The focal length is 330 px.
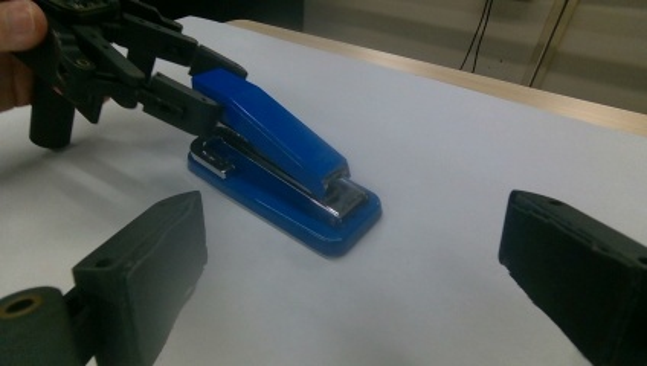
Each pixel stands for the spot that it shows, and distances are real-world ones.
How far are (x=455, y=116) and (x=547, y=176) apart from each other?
0.292ft

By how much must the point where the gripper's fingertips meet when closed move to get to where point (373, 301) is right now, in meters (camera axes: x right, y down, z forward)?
(0.014, 0.048, 0.041)

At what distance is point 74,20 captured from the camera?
0.181m

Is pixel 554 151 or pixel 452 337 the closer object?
pixel 452 337

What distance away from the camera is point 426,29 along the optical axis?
130.1 centimetres

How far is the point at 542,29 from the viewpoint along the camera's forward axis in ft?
3.746

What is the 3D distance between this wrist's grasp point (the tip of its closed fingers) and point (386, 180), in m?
0.113

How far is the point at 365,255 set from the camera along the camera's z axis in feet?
0.569

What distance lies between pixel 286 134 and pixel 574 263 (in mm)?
140

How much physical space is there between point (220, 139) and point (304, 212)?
0.078 meters

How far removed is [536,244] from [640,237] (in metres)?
0.169

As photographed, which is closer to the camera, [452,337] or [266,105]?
[452,337]

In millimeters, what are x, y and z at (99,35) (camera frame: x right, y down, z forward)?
(-124, -82, 183)

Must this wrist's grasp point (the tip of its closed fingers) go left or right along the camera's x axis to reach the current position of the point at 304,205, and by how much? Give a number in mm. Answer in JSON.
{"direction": "left", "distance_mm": 19}

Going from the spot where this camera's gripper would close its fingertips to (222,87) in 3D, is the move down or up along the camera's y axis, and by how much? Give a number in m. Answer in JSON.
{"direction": "up", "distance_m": 0.063}

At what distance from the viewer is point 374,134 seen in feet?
0.862

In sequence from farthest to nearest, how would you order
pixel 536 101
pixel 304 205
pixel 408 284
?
pixel 536 101, pixel 304 205, pixel 408 284

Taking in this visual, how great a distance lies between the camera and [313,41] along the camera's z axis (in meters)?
0.500

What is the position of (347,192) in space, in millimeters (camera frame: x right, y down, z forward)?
(13, 6, 183)

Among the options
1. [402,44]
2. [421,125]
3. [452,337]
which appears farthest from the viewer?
[402,44]

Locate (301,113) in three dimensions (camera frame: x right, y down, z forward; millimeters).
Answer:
(-19, -60, 290)

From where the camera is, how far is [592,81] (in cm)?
115.4

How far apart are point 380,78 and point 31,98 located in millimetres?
288

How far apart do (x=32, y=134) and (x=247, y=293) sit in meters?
0.206

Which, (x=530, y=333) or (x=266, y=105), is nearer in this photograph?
(x=530, y=333)

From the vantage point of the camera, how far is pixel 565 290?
0.223ft

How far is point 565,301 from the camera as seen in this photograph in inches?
2.68
